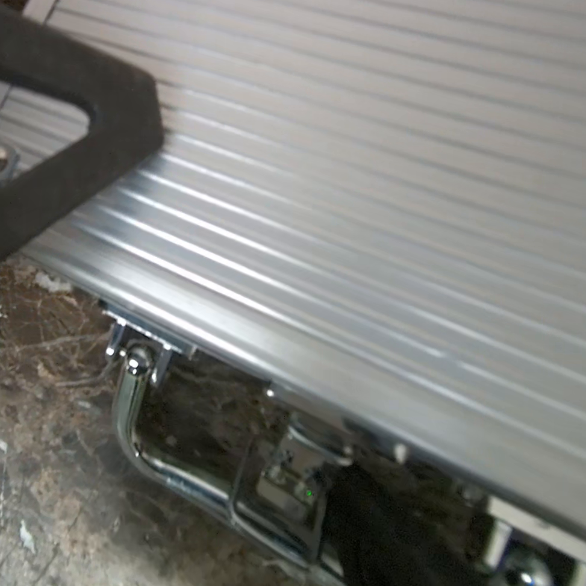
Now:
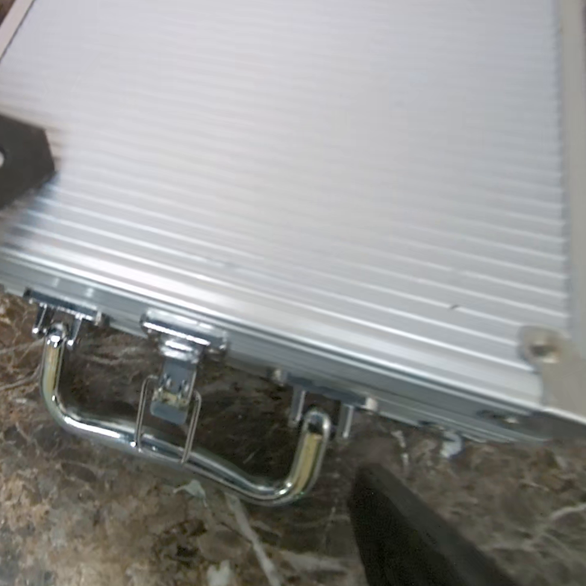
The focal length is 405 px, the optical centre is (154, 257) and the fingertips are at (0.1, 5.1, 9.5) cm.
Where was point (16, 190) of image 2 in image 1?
[103, 179]
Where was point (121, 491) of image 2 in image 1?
[197, 546]
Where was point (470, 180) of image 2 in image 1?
out of view
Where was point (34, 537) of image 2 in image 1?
[89, 570]
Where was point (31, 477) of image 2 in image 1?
[90, 499]
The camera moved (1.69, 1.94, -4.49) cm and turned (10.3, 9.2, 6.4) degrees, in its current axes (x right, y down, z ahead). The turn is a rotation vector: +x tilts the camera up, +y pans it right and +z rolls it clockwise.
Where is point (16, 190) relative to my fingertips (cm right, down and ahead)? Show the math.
Same point in image 1: (103, 179)
Lens distortion: small
Without the rotation = (103, 179) rotated by (-10.3, -9.2, -6.4) degrees = (32, 261)
Parallax in y = 261 − 190 = 71 px
Pixels from centre = 261 − 257 = 4 px
Depth = (focal length × move down − pixels from centre × move ahead) ÷ parallax = (405 × 1.94 − 4 × (-4.49)) ÷ 71 = (785.7 − (-17.96)) ÷ 71 = 803.66 ÷ 71 = 11.3 cm
Right of the camera ≈ -3.9 cm
Down from the camera ≈ -1.7 cm
Offset = (right, down, depth) − fingertips = (-3.9, -1.7, 11.3) − (0.1, 5.1, 9.5) = (-4.0, -6.8, 1.8) cm
Would the fingertips close on that exact spot? no
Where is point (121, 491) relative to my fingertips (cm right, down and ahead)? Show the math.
Same point in image 1: (197, 546)
Lens distortion: small
Without the rotation = (197, 546) rotated by (-10.3, -9.2, -6.4) degrees = (175, 665)
Parallax in y = 665 − 491 = 174 px
Pixels from centre = 665 − 257 = 408 px
Depth = (focal length × move down − pixels from centre × move ahead) ÷ parallax = (405 × 1.94 − 408 × (-4.49)) ÷ 174 = (785.7 − (-1831.92)) ÷ 174 = 2617.62 ÷ 174 = 15.0 cm
Right of the camera ≈ -1.2 cm
Down from the camera ≈ 8.1 cm
Offset = (right, down, depth) − fingertips = (-1.2, 8.1, 15.0) − (0.1, 5.1, 9.5) = (-1.3, 3.0, 5.5) cm
Would the fingertips close on that exact spot? no
